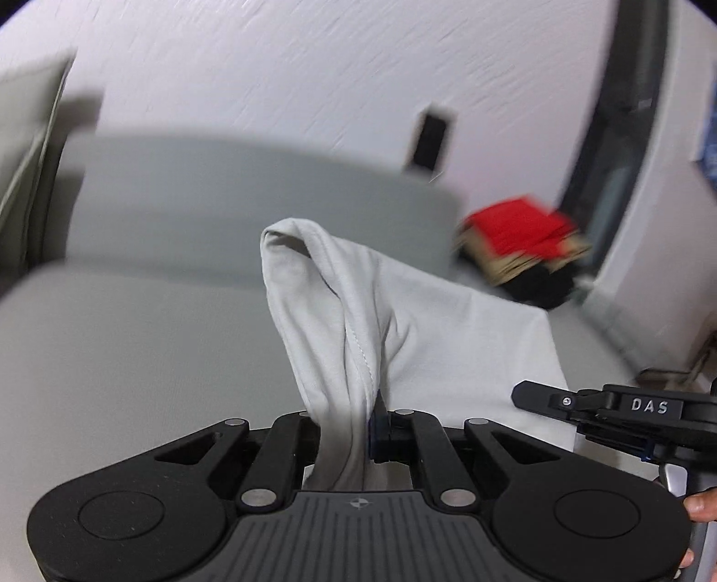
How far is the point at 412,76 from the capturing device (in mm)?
590

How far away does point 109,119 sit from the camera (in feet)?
1.683

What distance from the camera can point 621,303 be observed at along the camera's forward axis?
3.284ft

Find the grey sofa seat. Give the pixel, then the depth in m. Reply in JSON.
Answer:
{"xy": [130, 343], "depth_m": 0.332}

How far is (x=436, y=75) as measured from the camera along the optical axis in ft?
1.946

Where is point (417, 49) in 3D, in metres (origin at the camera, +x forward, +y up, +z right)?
(0.563, 0.496, 0.117)

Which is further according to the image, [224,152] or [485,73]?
[485,73]

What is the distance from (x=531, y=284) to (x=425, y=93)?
1.421 ft

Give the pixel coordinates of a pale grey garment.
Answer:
[404,324]

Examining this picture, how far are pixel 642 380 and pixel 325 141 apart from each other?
0.866 metres

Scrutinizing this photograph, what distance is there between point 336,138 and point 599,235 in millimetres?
961

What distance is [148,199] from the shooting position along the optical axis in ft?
1.601

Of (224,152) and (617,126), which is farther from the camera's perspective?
(617,126)

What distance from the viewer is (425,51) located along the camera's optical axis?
22.27 inches

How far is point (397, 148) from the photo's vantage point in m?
0.661

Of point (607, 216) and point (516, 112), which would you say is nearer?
point (516, 112)

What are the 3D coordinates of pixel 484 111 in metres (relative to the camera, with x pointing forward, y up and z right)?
(0.641, 0.399, 0.271)

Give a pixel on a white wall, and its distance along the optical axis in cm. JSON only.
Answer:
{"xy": [313, 64], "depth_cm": 55.5}

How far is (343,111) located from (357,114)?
29 millimetres

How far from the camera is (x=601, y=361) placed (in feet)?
1.438

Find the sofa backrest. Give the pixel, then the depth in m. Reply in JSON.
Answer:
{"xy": [249, 192], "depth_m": 0.530}
